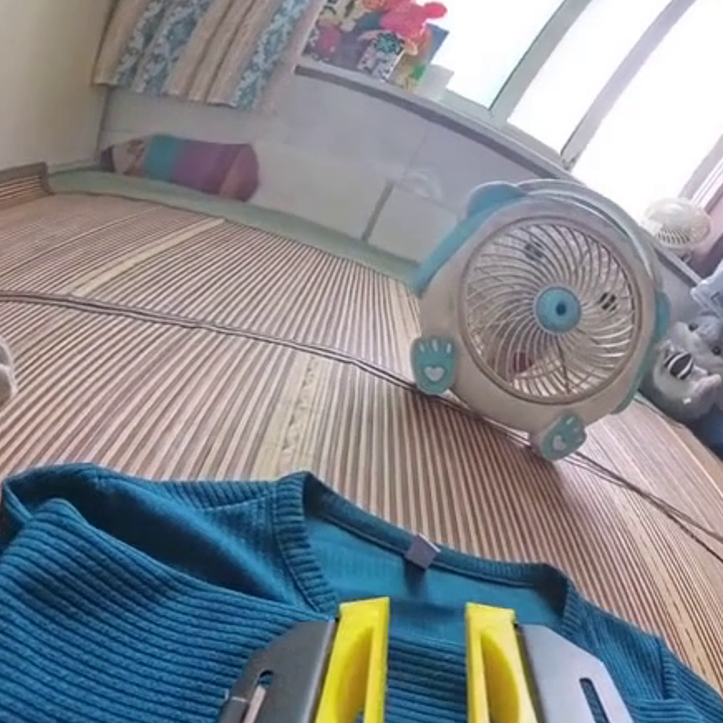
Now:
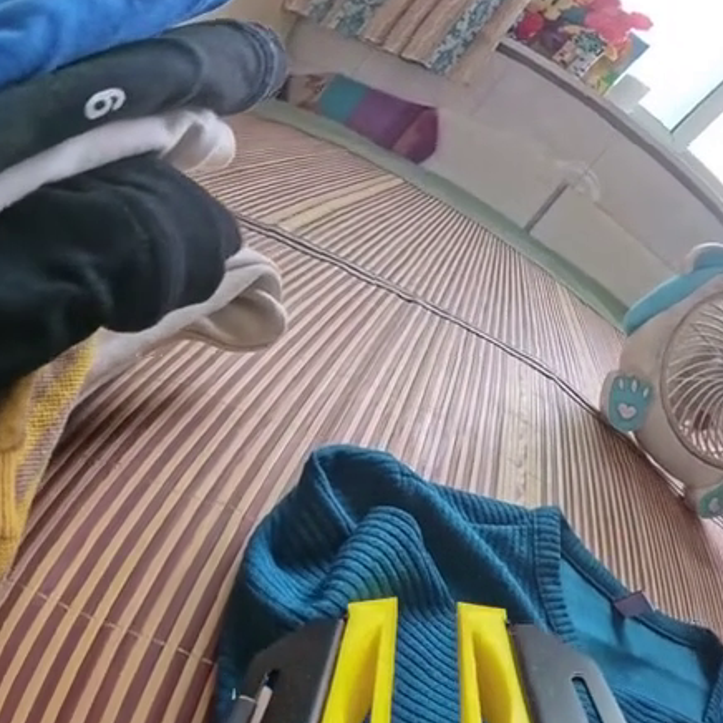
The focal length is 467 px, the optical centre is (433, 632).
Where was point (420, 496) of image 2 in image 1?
[121, 495]
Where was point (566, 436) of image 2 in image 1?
[358, 411]
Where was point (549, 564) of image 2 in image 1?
[292, 529]
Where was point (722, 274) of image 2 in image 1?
[499, 209]
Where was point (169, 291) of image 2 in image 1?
out of view
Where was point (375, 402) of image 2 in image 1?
[124, 424]
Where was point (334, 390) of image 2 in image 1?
[85, 425]
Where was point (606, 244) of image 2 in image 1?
[444, 235]
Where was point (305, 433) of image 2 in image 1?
hidden
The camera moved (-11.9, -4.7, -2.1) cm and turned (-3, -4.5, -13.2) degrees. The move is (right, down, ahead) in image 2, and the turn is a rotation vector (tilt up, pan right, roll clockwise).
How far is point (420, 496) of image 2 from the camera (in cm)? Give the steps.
Same point in image 1: (121, 495)
Lens distortion: too large to triangulate
Estimated depth ≈ 23.0 cm
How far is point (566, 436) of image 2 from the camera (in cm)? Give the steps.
Same point in image 1: (358, 411)
Lens distortion: too large to triangulate
Estimated depth ≈ 43.4 cm
